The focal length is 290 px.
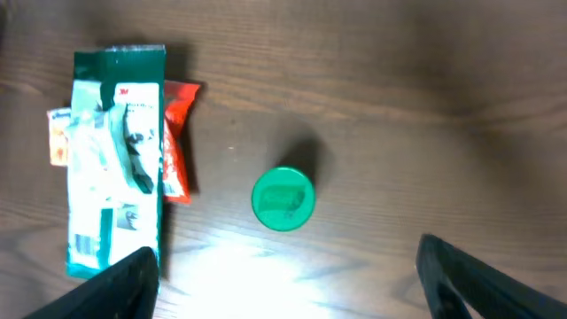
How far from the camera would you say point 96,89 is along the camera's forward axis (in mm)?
349

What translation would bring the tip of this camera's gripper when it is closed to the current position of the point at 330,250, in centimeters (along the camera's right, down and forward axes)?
(6.2, 8.2, 26.9)

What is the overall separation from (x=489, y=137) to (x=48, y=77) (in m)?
0.605

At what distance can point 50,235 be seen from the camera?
0.396 metres

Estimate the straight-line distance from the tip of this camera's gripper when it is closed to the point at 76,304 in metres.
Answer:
0.055

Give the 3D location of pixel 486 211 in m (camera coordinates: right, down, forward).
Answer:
(0.254, 0.065, 0.351)

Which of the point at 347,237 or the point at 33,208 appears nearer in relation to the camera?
the point at 347,237

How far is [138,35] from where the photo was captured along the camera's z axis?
0.401 meters

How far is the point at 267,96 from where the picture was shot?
38.2cm

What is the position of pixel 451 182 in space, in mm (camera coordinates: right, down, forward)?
(213, 31, 356)

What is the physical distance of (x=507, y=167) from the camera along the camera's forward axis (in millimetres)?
352

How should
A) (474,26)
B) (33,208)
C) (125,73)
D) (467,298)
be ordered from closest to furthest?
(467,298) → (125,73) → (474,26) → (33,208)

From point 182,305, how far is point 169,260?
60mm

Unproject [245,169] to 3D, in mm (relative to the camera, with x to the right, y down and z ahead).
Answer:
(-46, 15, 378)

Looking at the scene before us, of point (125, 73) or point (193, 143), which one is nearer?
point (125, 73)

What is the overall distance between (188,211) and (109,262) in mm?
115

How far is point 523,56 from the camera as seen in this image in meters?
0.360

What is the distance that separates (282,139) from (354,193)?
11.6 centimetres

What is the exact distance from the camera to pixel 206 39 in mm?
393

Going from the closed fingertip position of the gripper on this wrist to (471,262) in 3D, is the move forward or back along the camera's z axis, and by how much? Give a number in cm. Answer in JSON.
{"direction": "back", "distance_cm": 2.3}

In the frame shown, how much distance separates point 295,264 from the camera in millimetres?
366

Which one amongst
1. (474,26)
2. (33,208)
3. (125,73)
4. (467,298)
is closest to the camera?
(467,298)

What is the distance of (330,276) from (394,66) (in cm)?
28.3

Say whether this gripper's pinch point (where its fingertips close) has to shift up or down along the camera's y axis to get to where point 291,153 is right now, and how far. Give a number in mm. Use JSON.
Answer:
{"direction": "up", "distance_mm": 41}

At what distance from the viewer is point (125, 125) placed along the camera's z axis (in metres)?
0.337

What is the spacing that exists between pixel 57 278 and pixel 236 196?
276mm

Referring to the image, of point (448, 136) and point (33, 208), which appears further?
point (33, 208)
